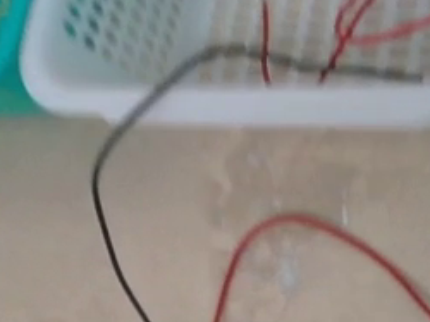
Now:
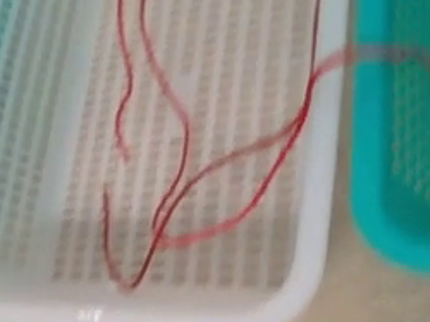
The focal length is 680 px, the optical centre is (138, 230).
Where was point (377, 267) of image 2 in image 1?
out of view
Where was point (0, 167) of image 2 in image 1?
out of view
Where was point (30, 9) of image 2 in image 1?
out of view
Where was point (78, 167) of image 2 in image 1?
out of view
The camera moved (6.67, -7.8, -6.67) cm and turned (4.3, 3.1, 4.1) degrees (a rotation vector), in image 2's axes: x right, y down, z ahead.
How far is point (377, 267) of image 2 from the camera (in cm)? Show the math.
Match in image 1: out of view, so can't triangulate
Depth by eye ~ 38.1 cm
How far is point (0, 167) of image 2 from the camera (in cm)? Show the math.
Match in image 1: out of view, so can't triangulate
Depth by eye ~ 47.1 cm
